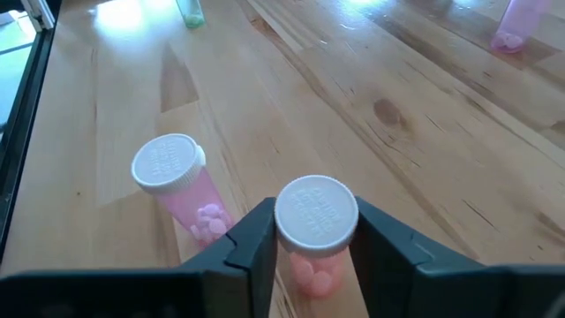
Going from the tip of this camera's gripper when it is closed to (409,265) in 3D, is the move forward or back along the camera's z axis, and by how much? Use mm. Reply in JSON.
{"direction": "back", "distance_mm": 49}

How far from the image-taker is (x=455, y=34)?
25.0 centimetres

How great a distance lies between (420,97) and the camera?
0.671 feet

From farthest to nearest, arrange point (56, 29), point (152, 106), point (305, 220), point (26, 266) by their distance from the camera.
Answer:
point (56, 29) → point (152, 106) → point (26, 266) → point (305, 220)

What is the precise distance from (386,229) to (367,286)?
0.02 meters

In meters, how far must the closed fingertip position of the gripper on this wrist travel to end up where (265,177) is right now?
0.07

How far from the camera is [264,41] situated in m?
0.28

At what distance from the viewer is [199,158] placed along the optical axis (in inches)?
4.32

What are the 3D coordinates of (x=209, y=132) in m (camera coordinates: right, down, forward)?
(-0.056, -0.019, 0.204)

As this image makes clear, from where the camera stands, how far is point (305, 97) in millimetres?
217

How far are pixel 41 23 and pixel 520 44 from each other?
514mm

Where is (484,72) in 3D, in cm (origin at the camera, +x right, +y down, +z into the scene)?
(14.8, -6.5, 21.4)

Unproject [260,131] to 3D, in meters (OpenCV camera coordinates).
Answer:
(-0.019, -0.020, 0.199)

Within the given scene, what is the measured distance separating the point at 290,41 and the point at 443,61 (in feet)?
0.44

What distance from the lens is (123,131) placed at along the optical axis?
0.21m

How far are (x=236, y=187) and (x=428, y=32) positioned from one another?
0.22 metres

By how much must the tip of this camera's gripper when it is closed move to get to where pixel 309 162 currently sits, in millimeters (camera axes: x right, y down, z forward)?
(3, -17, 69)

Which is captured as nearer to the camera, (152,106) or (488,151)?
(488,151)

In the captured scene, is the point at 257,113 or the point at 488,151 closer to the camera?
the point at 488,151

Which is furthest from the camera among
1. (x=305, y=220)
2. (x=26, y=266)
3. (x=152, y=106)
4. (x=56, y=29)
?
(x=56, y=29)

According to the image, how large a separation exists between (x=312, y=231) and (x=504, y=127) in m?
0.17

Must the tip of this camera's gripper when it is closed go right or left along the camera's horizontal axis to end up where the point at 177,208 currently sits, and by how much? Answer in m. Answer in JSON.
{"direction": "left", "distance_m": 0.057}

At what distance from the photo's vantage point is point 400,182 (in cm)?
16.3

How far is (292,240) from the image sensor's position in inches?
3.23

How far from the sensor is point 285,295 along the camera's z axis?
0.431 ft

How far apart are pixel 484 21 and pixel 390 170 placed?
7.80 inches

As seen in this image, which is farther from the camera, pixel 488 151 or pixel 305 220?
pixel 488 151
